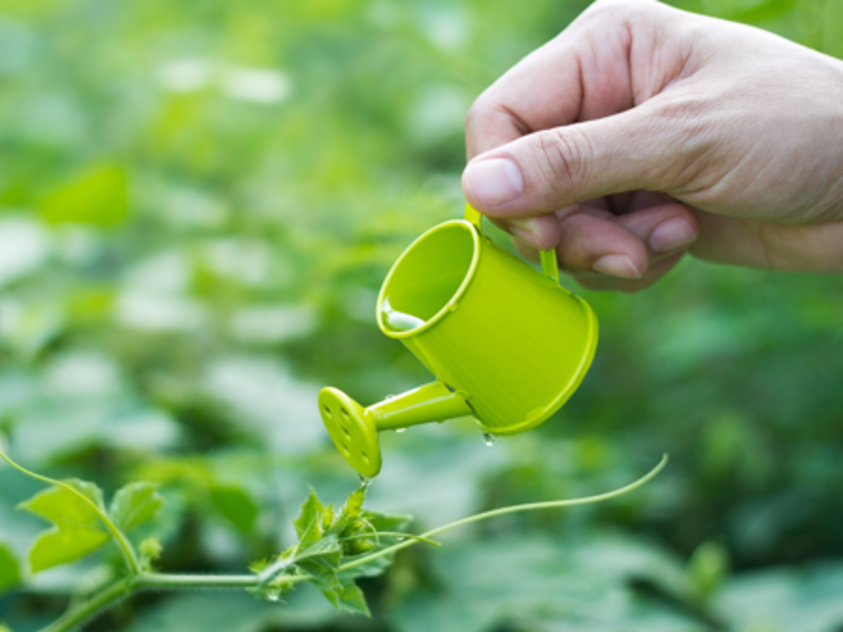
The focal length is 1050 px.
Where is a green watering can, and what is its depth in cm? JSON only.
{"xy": [470, 342], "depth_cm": 29.0}
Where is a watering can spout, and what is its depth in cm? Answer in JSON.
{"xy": [383, 417], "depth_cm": 28.7}
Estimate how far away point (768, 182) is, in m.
0.331
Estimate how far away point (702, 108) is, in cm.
31.6
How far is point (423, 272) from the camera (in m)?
0.317
